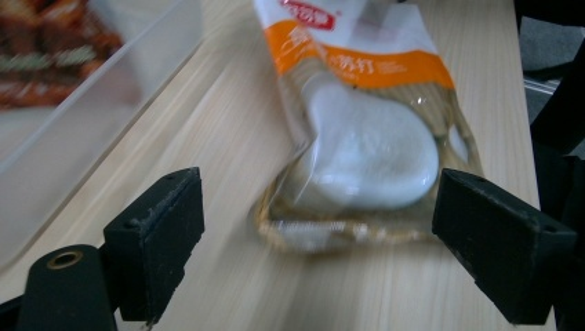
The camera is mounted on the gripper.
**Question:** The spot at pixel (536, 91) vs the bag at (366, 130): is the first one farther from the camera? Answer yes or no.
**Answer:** Yes.

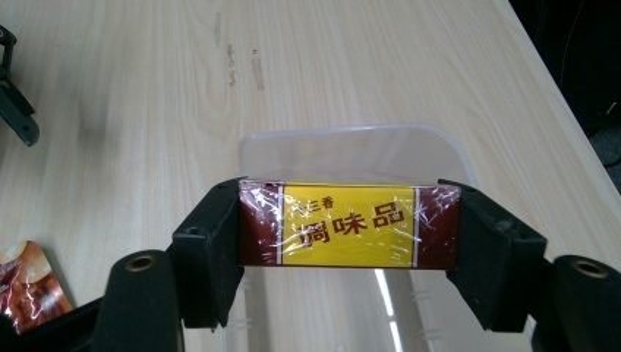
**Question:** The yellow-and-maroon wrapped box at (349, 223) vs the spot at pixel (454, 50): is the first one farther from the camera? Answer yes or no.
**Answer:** No.

